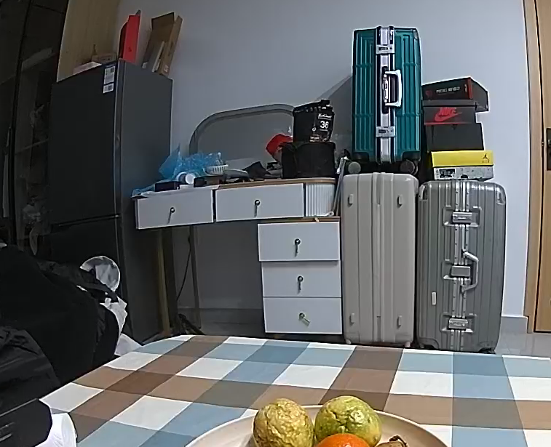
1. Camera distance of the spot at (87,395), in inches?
18.6 in
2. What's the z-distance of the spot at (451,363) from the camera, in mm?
485 mm
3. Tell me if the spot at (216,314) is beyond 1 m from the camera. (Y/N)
Y
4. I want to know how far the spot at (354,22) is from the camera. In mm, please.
2392 mm
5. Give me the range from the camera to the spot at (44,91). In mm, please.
2440 mm
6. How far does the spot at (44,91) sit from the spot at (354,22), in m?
1.855 m
